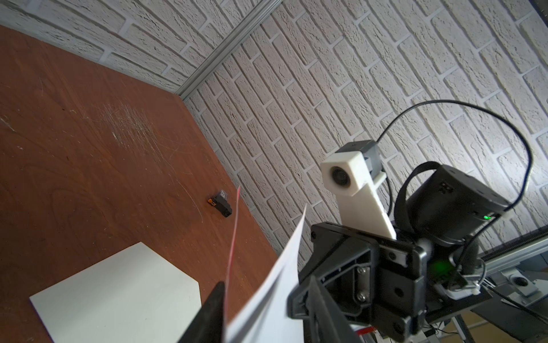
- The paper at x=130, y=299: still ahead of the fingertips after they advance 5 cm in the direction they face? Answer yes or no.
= Yes.
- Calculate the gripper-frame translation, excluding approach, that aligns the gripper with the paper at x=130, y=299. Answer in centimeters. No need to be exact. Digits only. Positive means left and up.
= 19, -17
